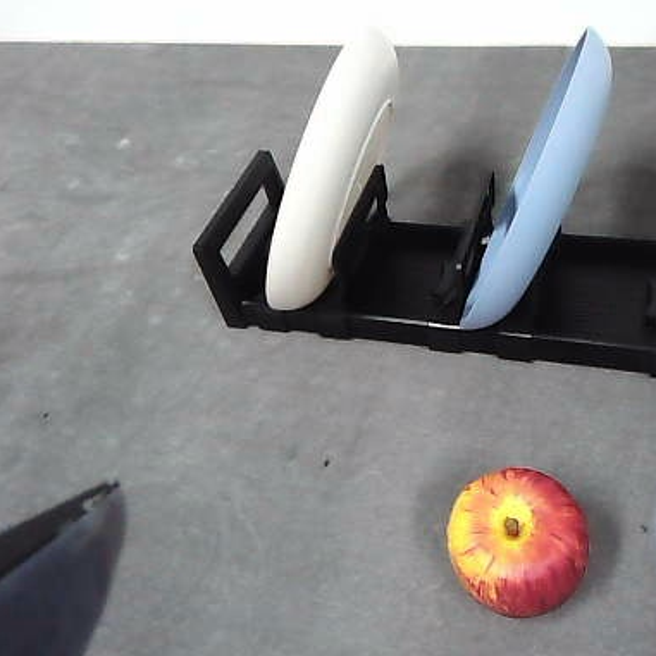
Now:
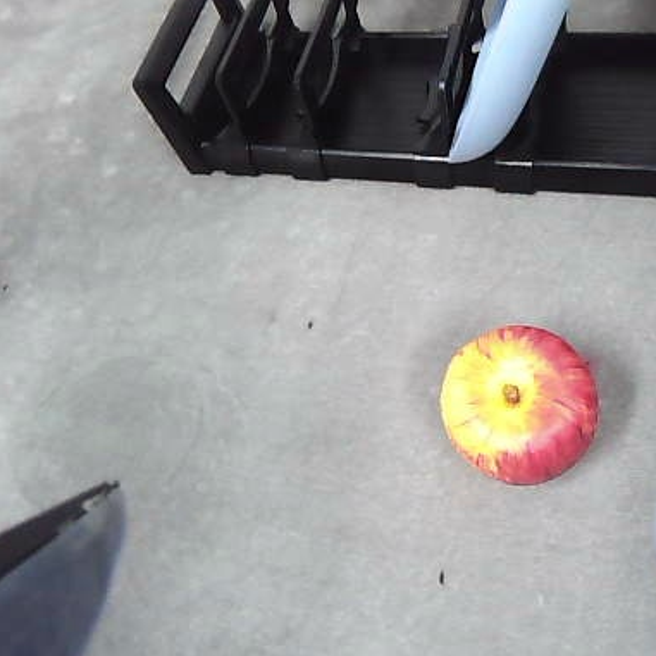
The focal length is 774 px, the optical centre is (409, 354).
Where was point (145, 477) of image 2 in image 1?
[159, 597]
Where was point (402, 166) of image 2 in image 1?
[417, 331]
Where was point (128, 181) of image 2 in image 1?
[170, 330]
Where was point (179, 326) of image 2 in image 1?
[205, 458]
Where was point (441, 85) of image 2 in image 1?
[458, 266]
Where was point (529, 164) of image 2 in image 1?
[529, 336]
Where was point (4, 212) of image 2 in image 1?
[53, 349]
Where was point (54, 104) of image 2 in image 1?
[110, 260]
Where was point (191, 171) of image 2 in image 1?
[229, 324]
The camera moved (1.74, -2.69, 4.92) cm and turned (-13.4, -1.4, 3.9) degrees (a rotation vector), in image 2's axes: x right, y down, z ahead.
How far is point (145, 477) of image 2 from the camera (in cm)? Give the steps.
In image 1: (159, 597)
Lens distortion: small
Corrected for the turn = (159, 597) rotated by (13.4, 1.4, -3.9) degrees = (201, 422)
Parallax in x = 201 − 145 = 56 px
Pixels from centre = 201 − 409 = -208 px
Depth = (focal length × move right − pixels from centre × move ahead) ÷ parallax = (774 × 1.74 − (-208) × 4.92) ÷ 56 = (1346.76 − (-1023.36)) ÷ 56 = 2370.12 ÷ 56 = 42.3 cm
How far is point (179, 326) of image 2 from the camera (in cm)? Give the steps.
In image 1: (205, 458)
Lens distortion: small
Corrected for the turn = (205, 458) rotated by (13.4, 1.4, -3.9) degrees = (228, 289)
Parallax in x = 228 − 179 = 49 px
Pixels from centre = 228 − 409 = -181 px
Depth = (focal length × move right − pixels from centre × move ahead) ÷ parallax = (774 × 1.74 − (-181) × 4.92) ÷ 49 = (1346.76 − (-890.52)) ÷ 49 = 2237.28 ÷ 49 = 45.7 cm
